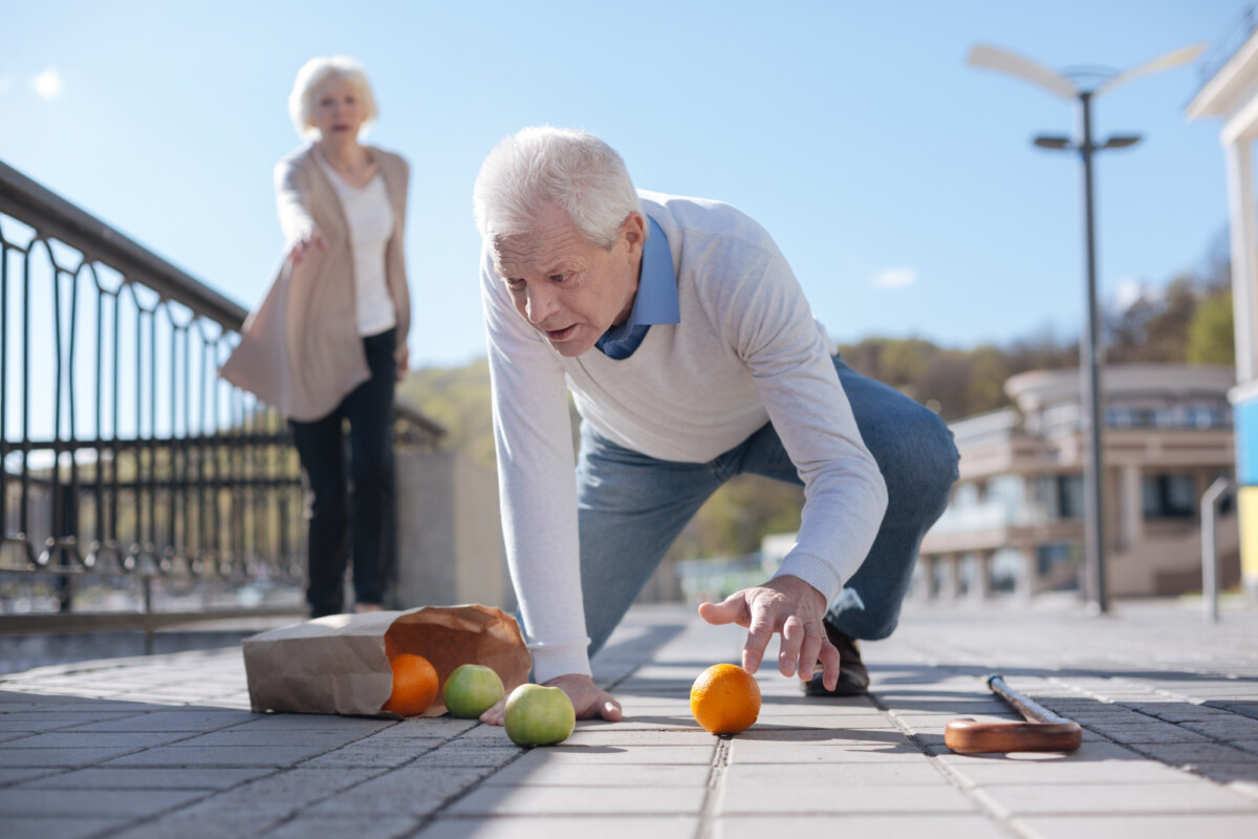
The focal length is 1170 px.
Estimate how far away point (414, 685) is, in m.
2.850
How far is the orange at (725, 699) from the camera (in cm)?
238.5
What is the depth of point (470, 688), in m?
2.838
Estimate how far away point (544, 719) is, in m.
2.277
